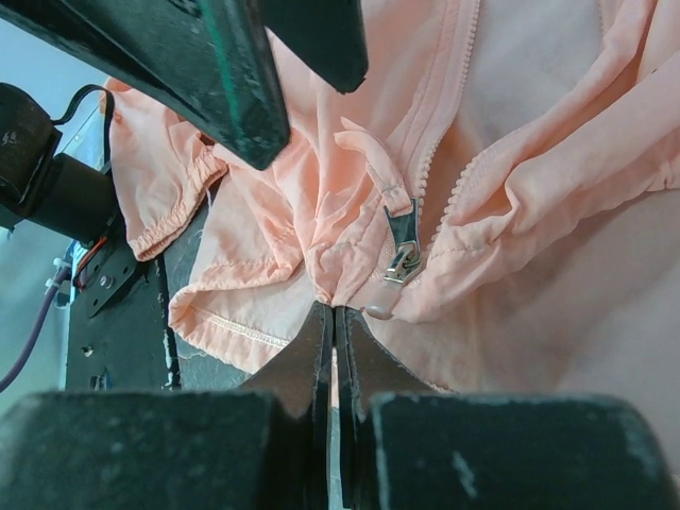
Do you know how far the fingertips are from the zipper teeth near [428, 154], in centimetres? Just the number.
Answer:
6.3
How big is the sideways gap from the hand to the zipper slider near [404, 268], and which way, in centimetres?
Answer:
right 2.0
